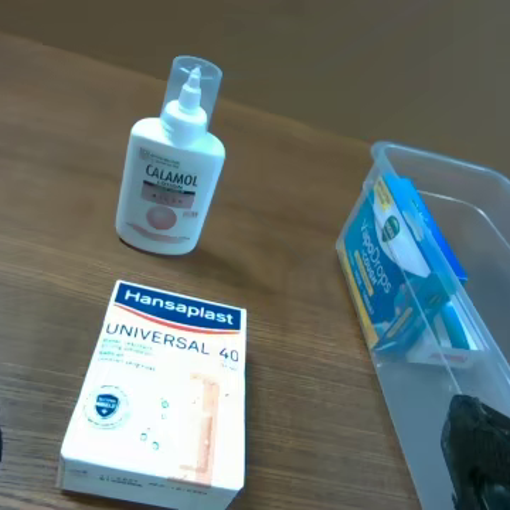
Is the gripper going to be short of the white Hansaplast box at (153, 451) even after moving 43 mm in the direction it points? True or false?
true

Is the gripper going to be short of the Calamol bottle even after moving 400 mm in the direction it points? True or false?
false

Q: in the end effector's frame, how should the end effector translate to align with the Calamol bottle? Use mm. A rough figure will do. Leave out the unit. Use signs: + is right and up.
[-31, 3]

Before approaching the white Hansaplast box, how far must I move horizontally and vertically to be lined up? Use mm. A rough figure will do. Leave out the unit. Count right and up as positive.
[-31, -95]

